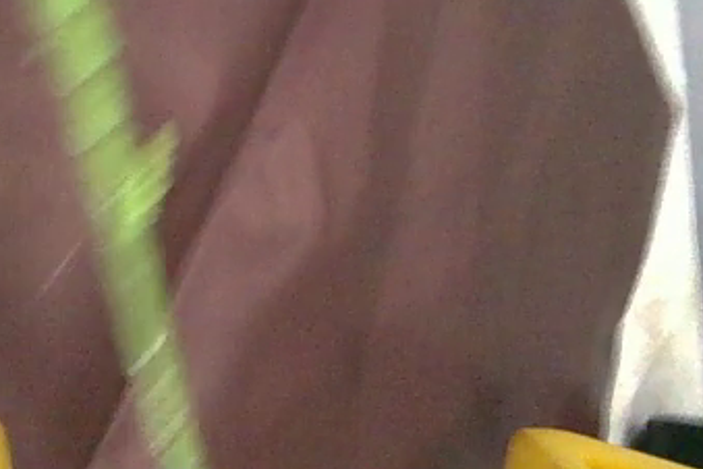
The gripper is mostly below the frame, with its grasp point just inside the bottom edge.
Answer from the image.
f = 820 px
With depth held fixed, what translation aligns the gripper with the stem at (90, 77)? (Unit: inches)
1.4 to the left, 0.6 up
